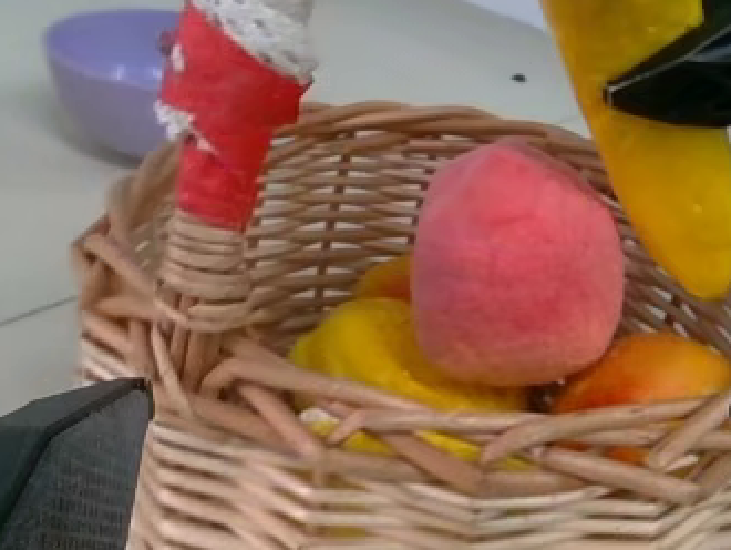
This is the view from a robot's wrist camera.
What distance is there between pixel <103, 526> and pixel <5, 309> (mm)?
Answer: 283
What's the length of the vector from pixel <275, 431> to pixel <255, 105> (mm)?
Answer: 58
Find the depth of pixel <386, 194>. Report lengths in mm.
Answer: 323
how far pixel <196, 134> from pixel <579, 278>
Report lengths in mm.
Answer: 114
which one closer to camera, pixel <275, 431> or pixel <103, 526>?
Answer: pixel <103, 526>
